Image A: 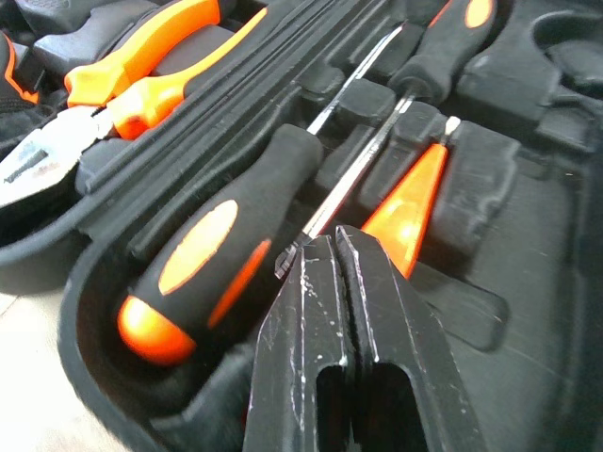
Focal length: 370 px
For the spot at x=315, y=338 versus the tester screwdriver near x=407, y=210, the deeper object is the tester screwdriver near x=407, y=210.
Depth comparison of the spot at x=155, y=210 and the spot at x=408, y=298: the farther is the spot at x=155, y=210.
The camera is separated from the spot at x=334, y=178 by 13 cm.
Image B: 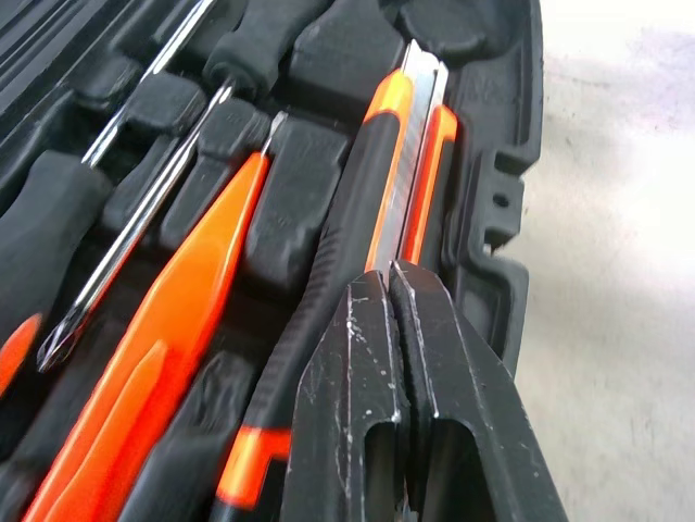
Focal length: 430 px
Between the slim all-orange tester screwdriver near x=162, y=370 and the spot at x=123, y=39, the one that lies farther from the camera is the spot at x=123, y=39.
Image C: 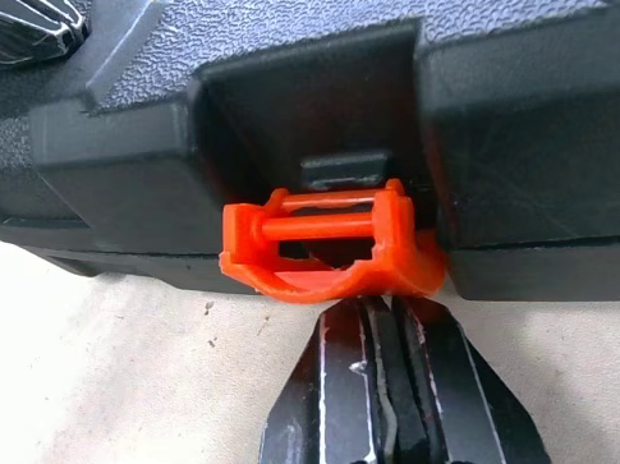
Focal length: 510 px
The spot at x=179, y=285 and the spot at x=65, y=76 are 6 cm apart.
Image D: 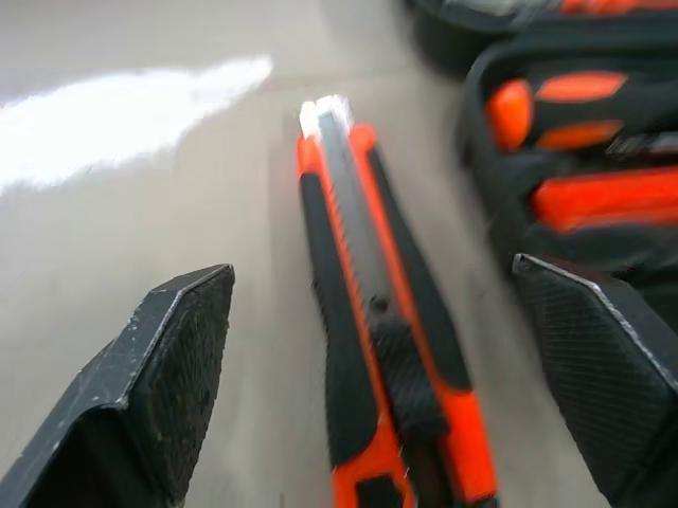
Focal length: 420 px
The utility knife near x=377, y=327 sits 11 cm from the camera.
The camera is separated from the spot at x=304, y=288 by 12 cm.
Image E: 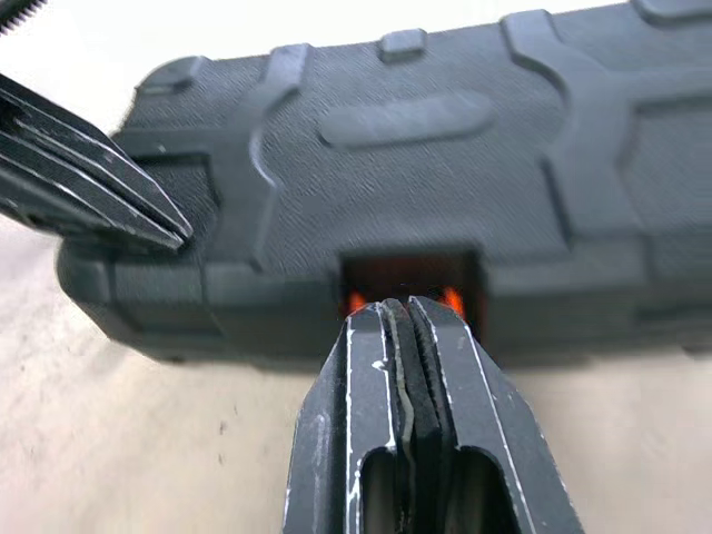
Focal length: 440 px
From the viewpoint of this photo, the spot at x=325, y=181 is 13 cm away.
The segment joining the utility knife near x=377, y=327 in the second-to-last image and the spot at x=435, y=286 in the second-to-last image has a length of 2 cm.
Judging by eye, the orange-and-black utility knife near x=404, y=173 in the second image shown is 13 cm from the camera.
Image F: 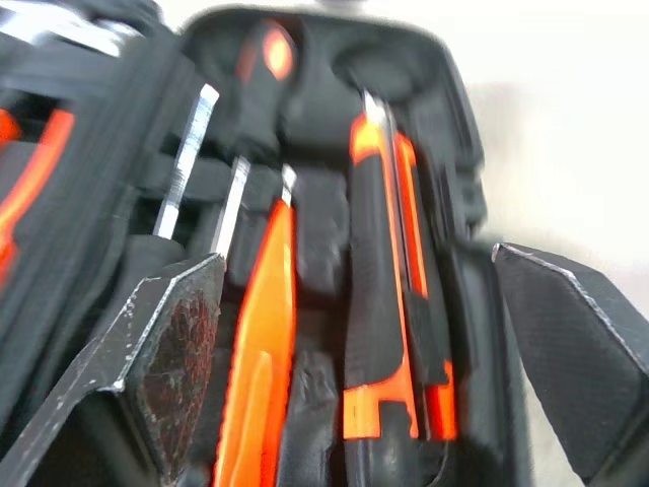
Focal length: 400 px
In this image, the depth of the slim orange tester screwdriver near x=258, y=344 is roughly 12 cm.
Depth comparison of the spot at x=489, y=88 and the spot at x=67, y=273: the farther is the spot at x=489, y=88.
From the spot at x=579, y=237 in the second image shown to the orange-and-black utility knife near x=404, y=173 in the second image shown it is 7 cm.
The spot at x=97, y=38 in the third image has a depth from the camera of 10 cm.
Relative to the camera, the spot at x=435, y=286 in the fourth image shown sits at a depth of 11 cm.
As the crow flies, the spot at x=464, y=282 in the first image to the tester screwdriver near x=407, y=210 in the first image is 3 cm.
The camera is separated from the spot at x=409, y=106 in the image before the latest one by 14 cm.
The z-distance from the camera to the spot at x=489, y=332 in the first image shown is 11 cm.
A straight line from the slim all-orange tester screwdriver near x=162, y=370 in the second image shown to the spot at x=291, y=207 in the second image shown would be 5 cm long.
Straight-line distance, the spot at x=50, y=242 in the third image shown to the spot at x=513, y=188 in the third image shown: 10 cm.
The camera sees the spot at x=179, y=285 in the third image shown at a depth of 13 cm.
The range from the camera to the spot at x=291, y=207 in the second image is 11 cm.
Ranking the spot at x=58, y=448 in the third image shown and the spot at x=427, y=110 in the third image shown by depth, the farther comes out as the spot at x=58, y=448 in the third image shown.
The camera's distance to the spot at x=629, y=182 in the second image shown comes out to 16 cm.
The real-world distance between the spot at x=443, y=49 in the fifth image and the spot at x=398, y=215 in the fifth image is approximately 8 cm.
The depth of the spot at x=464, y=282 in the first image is 12 cm.
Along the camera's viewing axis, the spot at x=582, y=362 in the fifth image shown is 13 cm out.
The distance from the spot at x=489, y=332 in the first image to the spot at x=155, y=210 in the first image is 10 cm.
